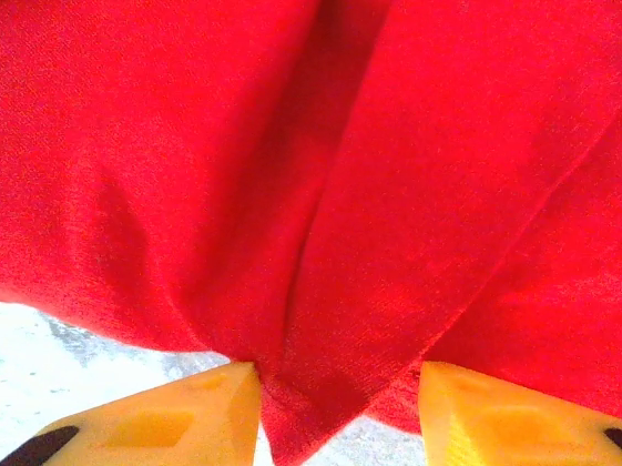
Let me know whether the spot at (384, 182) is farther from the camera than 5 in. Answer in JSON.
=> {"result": false}
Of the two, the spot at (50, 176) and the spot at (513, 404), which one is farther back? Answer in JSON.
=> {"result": "spot at (50, 176)"}
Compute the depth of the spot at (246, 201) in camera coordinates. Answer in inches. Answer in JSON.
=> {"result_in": 3.7}
